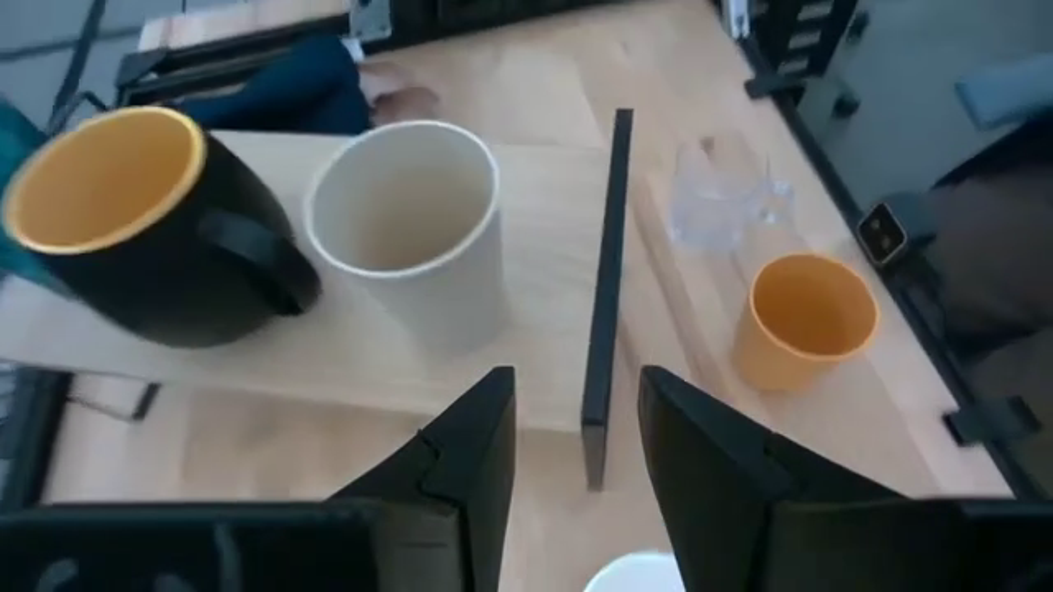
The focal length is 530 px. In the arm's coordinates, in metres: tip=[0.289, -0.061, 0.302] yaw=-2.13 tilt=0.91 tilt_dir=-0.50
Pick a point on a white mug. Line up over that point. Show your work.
White mug: pixel (403, 214)
Going straight down, the gripper lands at: (579, 561)
Gap right in the picture ~ -0.081 m
Gap up in the picture ~ 0.133 m
Picture right, in the arm's axes = (cos(yaw), sin(yaw)) = (cos(-2.13), sin(-2.13)) = (-0.531, -0.848)
Picture up, in the arm's axes = (-sin(yaw), cos(yaw)) = (0.848, -0.531)
Move = gap right * picture right + gap up * picture up = -0.081 * (-0.531, -0.848) + 0.133 * (0.848, -0.531) = (0.156, -0.002) m
Target = tip + move = (0.289, -0.061) + (0.156, -0.002) = (0.445, -0.063) m
Distance to move = sqrt(0.156**2 + (-0.002)**2) = 0.156 m
Lined up to begin with (within 0.02 m)? 0.156 >= 0.02, so no
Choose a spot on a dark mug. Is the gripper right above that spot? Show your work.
Dark mug: pixel (129, 165)
Going straight down, the gripper lands at: (579, 561)
Gap right in the picture ~ -0.221 m
Gap up in the picture ~ 0.158 m
Picture right, in the arm's axes = (cos(yaw), sin(yaw)) = (cos(-2.13), sin(-2.13)) = (-0.531, -0.848)
Picture up, in the arm's axes = (-sin(yaw), cos(yaw)) = (0.848, -0.531)
Move = gap right * picture right + gap up * picture up = -0.221 * (-0.531, -0.848) + 0.158 * (0.848, -0.531) = (0.251, 0.104) m
Target = tip + move = (0.289, -0.061) + (0.251, 0.104) = (0.540, 0.043) m
Distance to move = sqrt(0.251**2 + 0.104**2) = 0.272 m
Lined up (within 0.02 m)? 0.272 >= 0.02, so no
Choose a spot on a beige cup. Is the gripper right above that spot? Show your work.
Beige cup: pixel (810, 311)
Going straight down, the gripper lands at: (579, 561)
Gap right in the picture ~ 0.176 m
Gap up in the picture ~ 0.156 m
Picture right, in the arm's axes = (cos(yaw), sin(yaw)) = (cos(-2.13), sin(-2.13)) = (-0.531, -0.848)
Picture up, in the arm's axes = (-sin(yaw), cos(yaw)) = (0.848, -0.531)
Move = gap right * picture right + gap up * picture up = 0.176 * (-0.531, -0.848) + 0.156 * (0.848, -0.531) = (0.039, -0.232) m
Target = tip + move = (0.289, -0.061) + (0.039, -0.232) = (0.328, -0.293) m
Distance to move = sqrt(0.039**2 + (-0.232)**2) = 0.235 m
Lined up (within 0.02 m)? 0.235 >= 0.02, so no
